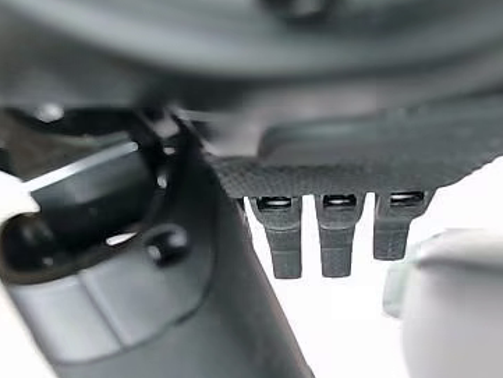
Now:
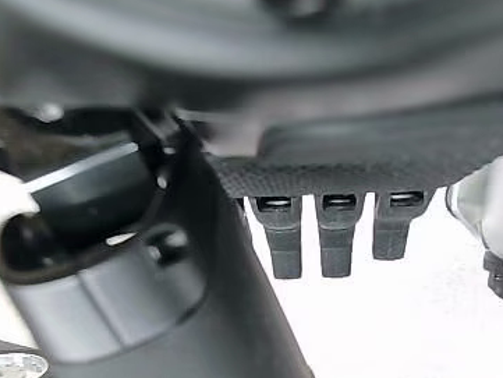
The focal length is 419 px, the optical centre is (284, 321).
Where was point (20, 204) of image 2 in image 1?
hidden
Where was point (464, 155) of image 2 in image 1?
on the gripper
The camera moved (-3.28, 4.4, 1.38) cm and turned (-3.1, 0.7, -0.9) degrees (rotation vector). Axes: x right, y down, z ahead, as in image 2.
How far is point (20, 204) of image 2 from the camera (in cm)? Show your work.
In image 1: hidden, so can't triangulate
Depth ~ 62.0 cm
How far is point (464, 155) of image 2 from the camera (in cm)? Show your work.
In image 1: it moves with the camera, so can't triangulate
Depth ~ 6.5 cm
